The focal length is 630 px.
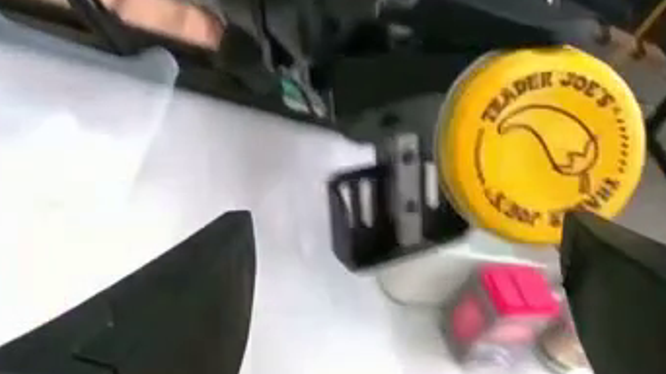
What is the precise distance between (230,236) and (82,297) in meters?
0.416

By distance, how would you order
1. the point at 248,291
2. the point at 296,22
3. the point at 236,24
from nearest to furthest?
1. the point at 248,291
2. the point at 296,22
3. the point at 236,24

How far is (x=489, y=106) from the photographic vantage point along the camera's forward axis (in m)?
0.144

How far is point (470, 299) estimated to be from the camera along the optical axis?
0.547m

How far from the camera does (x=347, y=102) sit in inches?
7.80

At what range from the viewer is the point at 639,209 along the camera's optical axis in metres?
2.812

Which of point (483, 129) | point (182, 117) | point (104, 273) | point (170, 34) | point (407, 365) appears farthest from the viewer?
point (170, 34)

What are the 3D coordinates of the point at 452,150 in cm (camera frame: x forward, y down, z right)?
(14.8, -0.9, 2.8)

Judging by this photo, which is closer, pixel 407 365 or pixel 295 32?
pixel 295 32

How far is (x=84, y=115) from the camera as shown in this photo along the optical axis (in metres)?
0.597

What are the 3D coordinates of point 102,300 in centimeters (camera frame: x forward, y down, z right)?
(7.4, 1.3, -2.6)

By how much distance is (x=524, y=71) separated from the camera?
14.2 cm

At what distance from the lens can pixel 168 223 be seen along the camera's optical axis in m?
0.547

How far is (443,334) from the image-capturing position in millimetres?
579

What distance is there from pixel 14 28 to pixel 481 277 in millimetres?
480

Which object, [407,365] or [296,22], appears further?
[407,365]

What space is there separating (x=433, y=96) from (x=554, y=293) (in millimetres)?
437

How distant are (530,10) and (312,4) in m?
0.086

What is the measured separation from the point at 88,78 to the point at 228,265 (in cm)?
60.7

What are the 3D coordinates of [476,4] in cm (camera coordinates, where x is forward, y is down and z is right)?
(15.5, -4.6, 3.6)

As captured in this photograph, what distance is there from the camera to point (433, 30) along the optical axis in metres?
0.165

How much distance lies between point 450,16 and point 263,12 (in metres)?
0.114

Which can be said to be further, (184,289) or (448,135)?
(448,135)
